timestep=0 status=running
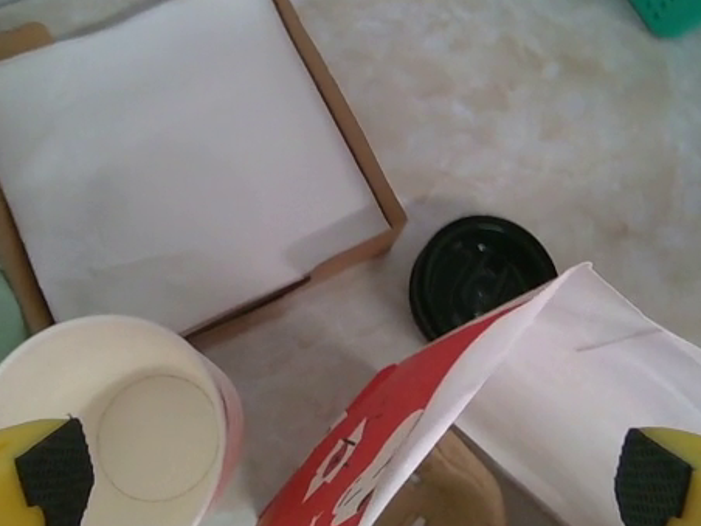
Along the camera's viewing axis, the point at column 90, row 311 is 34 cm out.
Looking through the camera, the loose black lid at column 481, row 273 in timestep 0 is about 38 cm away.
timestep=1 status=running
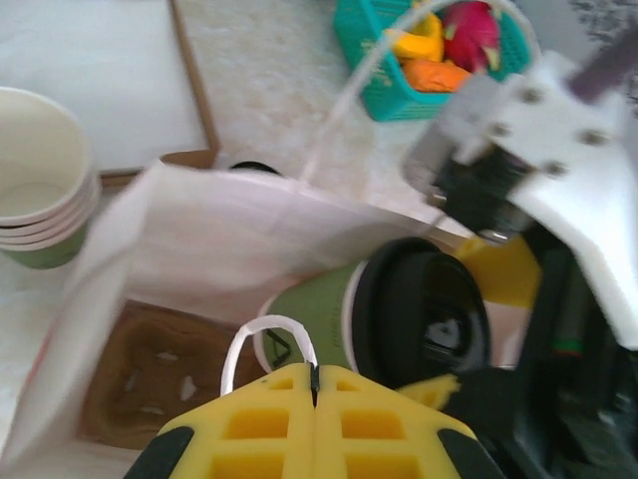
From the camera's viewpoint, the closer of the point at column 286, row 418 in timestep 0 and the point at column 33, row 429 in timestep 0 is the point at column 33, row 429 in timestep 0.
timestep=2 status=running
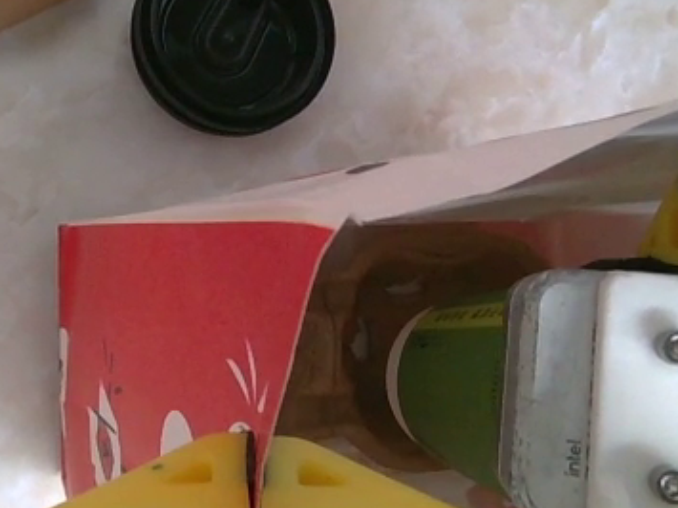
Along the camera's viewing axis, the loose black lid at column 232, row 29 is 33 cm out.
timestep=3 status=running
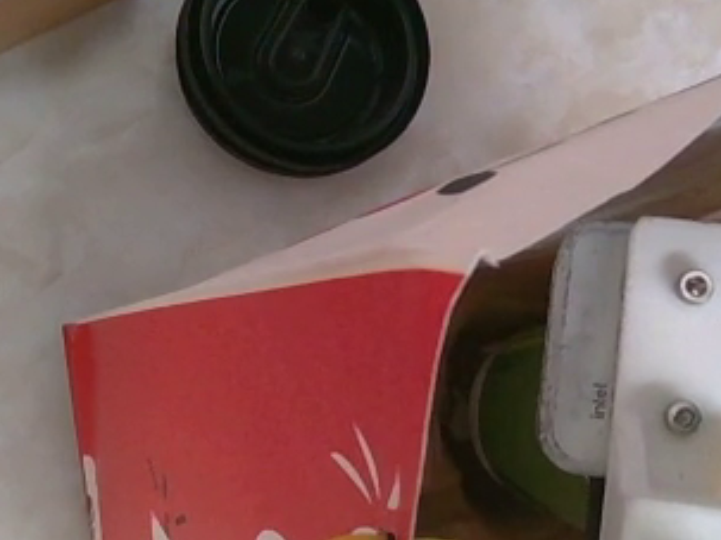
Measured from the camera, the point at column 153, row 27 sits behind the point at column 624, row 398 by 20 cm.
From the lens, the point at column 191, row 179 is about 34 cm away.
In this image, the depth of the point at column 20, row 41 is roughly 33 cm.
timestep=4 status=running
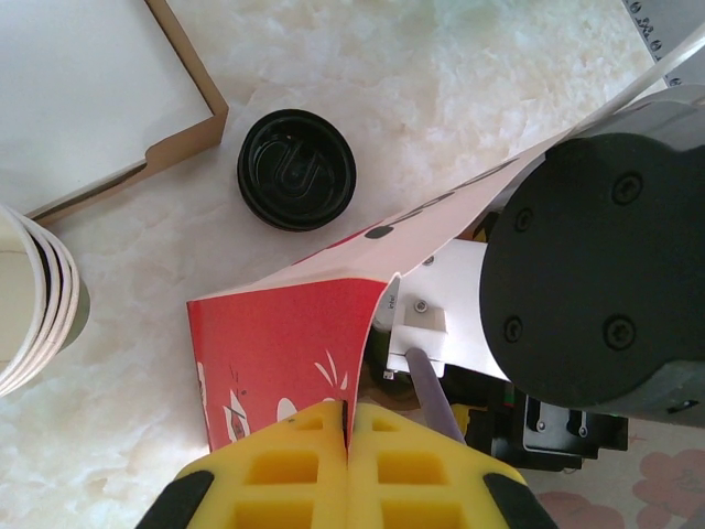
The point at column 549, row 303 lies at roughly 9 cm from the camera.
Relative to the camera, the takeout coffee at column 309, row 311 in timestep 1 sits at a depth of 20 cm.
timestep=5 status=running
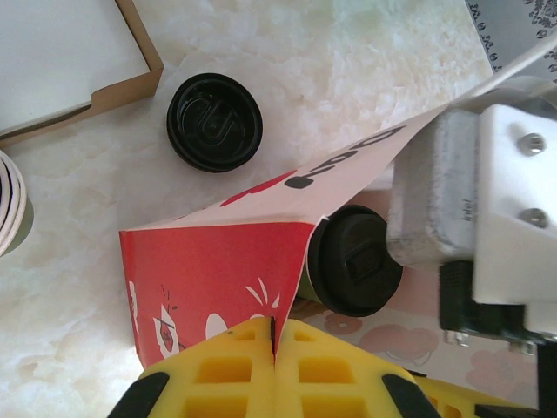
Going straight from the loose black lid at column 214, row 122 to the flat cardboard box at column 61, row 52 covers 13 cm.
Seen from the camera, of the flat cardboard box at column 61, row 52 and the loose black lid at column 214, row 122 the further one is the loose black lid.
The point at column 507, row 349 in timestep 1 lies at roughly 21 cm from the camera.
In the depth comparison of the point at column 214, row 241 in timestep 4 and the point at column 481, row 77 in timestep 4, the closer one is the point at column 214, row 241 in timestep 4.
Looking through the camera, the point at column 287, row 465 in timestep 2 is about 8 cm away.
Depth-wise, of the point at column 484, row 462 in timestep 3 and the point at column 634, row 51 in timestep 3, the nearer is the point at column 484, row 462 in timestep 3.
